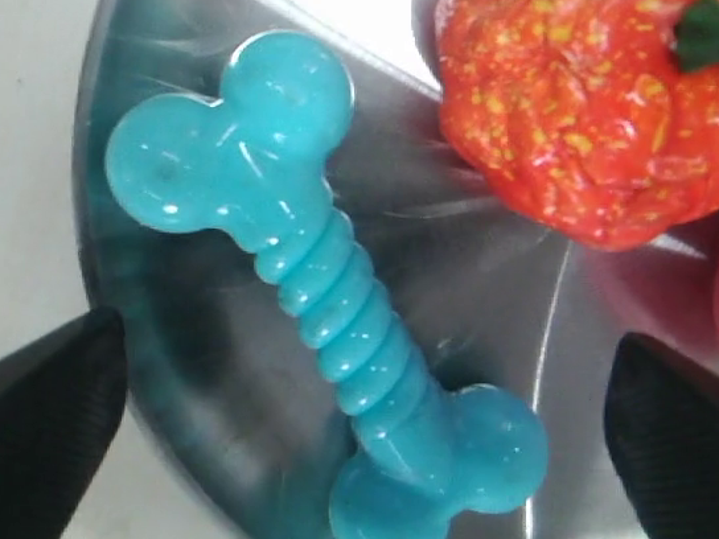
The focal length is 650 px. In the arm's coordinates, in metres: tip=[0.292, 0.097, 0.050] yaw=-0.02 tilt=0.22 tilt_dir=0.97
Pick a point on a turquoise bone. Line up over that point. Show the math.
Turquoise bone: at (333, 291)
Where the gripper would land: (343, 322)
Gap right in the picture ≈ -0.002 m
Gap up in the picture ≈ 0.008 m
Picture right, in the arm's axes = (cos(yaw), sin(yaw)) = (cos(-0.02), sin(-0.02)) = (1.000, -0.020)
Picture up, in the arm's axes = (-sin(yaw), cos(yaw)) = (0.020, 1.000)
Move = gap right × picture right + gap up × picture up = -0.002 × (1.000, -0.020) + 0.008 × (0.020, 1.000) = (-0.002, 0.008) m
New position = tip + move = (0.292, 0.097) + (-0.002, 0.008) = (0.290, 0.105) m
Length of the move = √((-0.002)² + 0.008²) = 0.008 m
Lined up before moving (within 0.02 m)? 0.008 < 0.02, so yes
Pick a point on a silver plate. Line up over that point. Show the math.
Silver plate: at (504, 297)
Where the gripper would land: (343, 322)
Gap right in the picture ≈ 0.048 m
Gap up in the picture ≈ -0.002 m
Picture right, in the arm's axes = (cos(yaw), sin(yaw)) = (cos(-0.02), sin(-0.02)) = (1.000, -0.020)
Picture up, in the arm's axes = (-sin(yaw), cos(yaw)) = (0.020, 1.000)
Move = gap right × picture right + gap up × picture up = 0.048 × (1.000, -0.020) + (-0.002) × (0.020, 1.000) = (0.048, -0.003) m
New position = tip + move = (0.292, 0.097) + (0.048, -0.003) = (0.340, 0.094) m
Length of the move = √(0.048² + (-0.003)²) = 0.048 m
Lined up before moving (within 0.02 m)? 0.048 ≥ 0.02, so no
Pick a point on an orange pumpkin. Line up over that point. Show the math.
Orange pumpkin: at (596, 87)
Where the gripper would land: (343, 322)
Gap right in the picture ≈ 0.044 m
Gap up in the picture ≈ 0.056 m
Picture right, in the arm's axes = (cos(yaw), sin(yaw)) = (cos(-0.02), sin(-0.02)) = (1.000, -0.020)
Picture up, in the arm's axes = (-sin(yaw), cos(yaw)) = (0.020, 1.000)
Move = gap right × picture right + gap up × picture up = 0.044 × (1.000, -0.020) + 0.056 × (0.020, 1.000) = (0.045, 0.055) m
New position = tip + move = (0.292, 0.097) + (0.045, 0.055) = (0.337, 0.152) m
Length of the move = √(0.045² + 0.055²) = 0.071 m
Lined up before moving (within 0.02 m)? 0.071 ≥ 0.02, so no
